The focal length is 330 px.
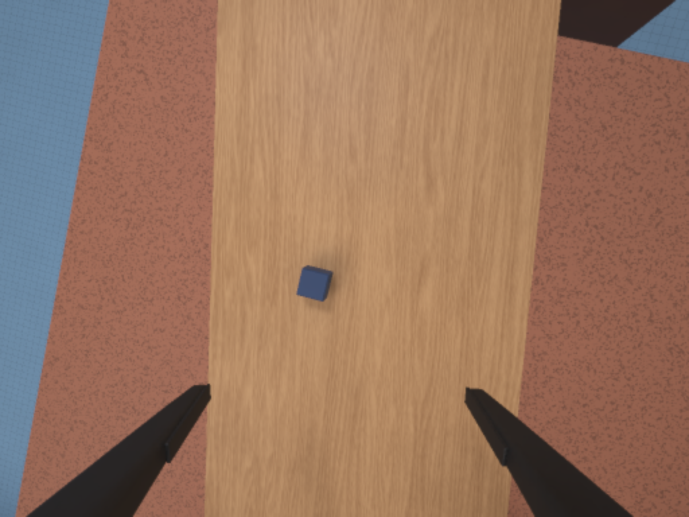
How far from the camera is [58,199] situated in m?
0.966

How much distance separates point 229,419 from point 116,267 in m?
0.170

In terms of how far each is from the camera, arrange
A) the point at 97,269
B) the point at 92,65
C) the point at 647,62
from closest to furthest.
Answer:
the point at 647,62, the point at 97,269, the point at 92,65

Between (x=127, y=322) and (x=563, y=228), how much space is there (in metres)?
0.376

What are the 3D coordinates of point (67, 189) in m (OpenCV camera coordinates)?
(-0.809, -0.203, 0.960)

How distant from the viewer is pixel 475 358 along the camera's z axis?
265 mm

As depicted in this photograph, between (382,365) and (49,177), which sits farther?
(49,177)

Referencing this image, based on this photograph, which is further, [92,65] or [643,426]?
[92,65]

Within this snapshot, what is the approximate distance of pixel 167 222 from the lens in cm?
28.6

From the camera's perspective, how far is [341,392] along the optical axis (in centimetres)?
27.9

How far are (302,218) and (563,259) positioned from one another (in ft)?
0.680

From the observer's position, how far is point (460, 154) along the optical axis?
0.835 ft

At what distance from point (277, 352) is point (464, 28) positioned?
0.971 ft

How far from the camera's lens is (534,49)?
243 mm

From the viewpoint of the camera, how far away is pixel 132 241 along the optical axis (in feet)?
0.953

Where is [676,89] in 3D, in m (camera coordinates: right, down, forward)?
(0.239, -0.122, 0.236)

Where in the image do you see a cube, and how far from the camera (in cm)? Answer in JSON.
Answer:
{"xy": [314, 283], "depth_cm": 25.2}

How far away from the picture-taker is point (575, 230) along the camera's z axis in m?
0.250
